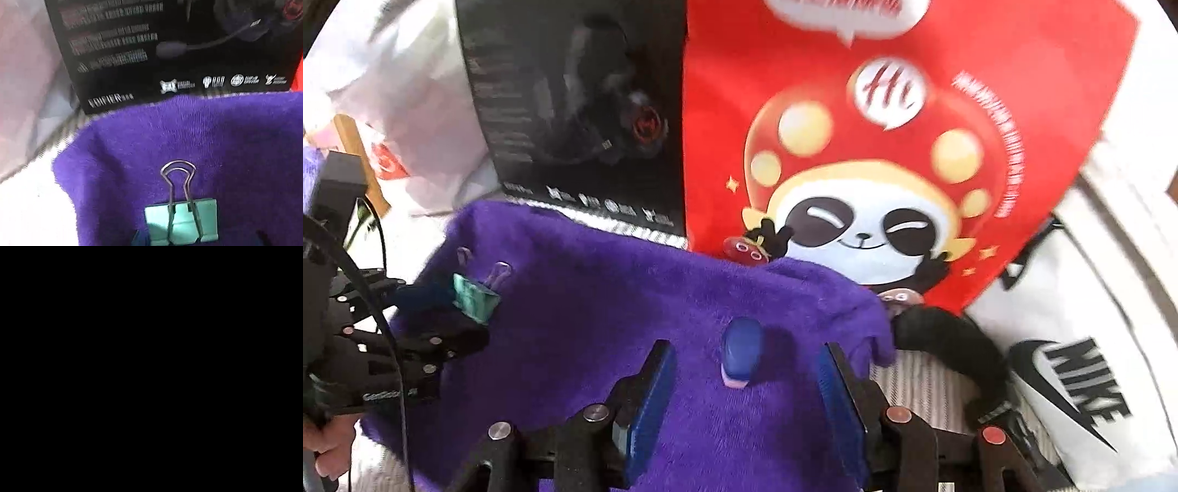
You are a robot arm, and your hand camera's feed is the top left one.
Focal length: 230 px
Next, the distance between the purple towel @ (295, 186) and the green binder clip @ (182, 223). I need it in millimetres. About 88 mm
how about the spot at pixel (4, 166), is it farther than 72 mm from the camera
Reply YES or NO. YES
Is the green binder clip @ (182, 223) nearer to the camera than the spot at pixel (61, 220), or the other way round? The green binder clip @ (182, 223)
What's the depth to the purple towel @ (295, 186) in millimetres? About 135 mm
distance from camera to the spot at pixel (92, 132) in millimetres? About 151 mm
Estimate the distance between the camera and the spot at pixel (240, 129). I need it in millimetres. About 159 mm
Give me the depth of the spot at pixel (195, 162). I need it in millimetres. About 158 mm
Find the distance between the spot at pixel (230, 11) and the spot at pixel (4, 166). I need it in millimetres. About 217 mm
